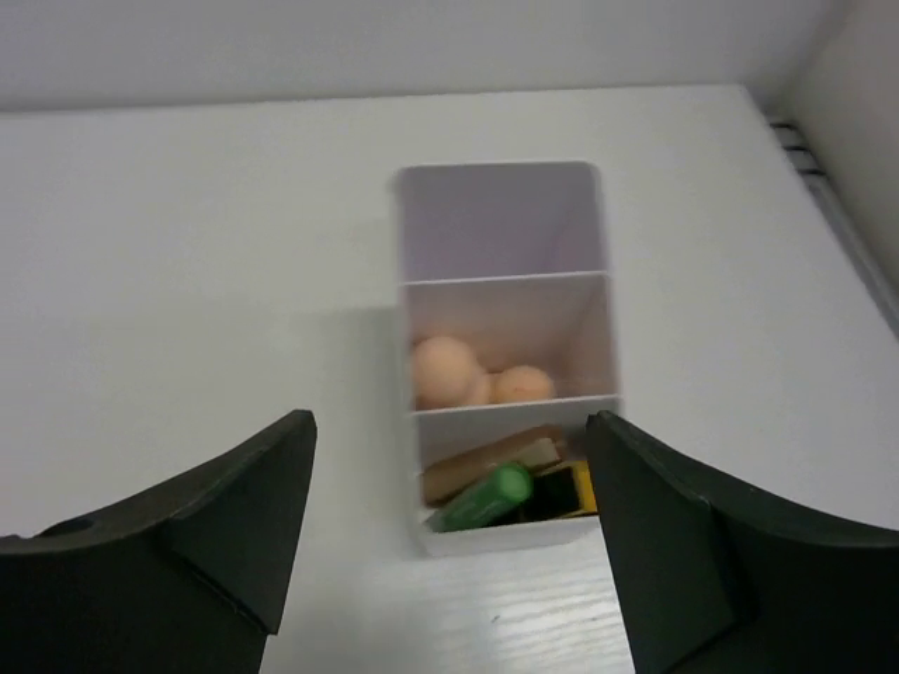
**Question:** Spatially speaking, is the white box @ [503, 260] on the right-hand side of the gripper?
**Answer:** yes

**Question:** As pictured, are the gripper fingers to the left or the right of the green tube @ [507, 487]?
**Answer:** left

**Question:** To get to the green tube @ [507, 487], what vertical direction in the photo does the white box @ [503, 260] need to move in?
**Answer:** down

